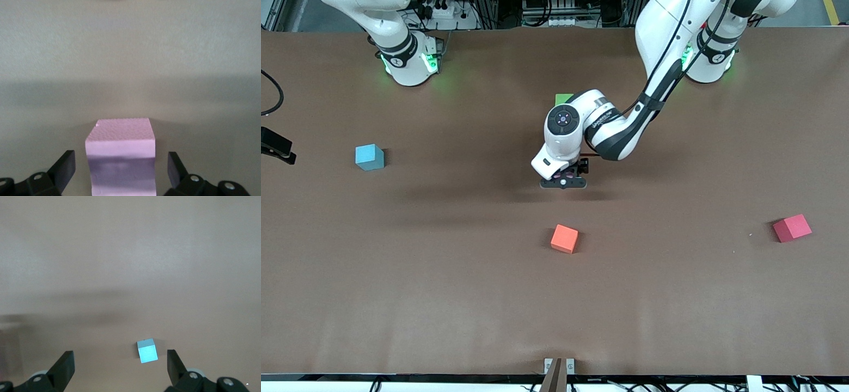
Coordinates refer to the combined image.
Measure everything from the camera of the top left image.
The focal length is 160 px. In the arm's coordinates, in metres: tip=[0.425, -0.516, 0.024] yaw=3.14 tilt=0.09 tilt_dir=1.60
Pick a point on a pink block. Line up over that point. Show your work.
Pink block: pixel (120, 155)
Spot straight below the gripper: (122, 159)
Offset right in the image ≈ 0.002 m
Offset up in the image ≈ 0.023 m
Image right, in the arm's axes = (cos(yaw), sin(yaw)) = (cos(3.14), sin(3.14)) = (-1.000, 0.002)
Image up, in the arm's axes = (-sin(yaw), cos(yaw)) = (-0.002, -1.000)
Move = offset right · image right + offset up · image up = 0.002 · (-1.000, 0.002) + 0.023 · (-0.002, -1.000) = (-0.002, -0.023) m
New position = tip + move = (0.425, -0.516) + (-0.002, -0.023) = (0.423, -0.539) m
Distance to move = √((-0.002)² + (-0.023)²) = 0.023 m
Lined up before moving (within 0.02 m)? 0.023 ≥ 0.02, so no
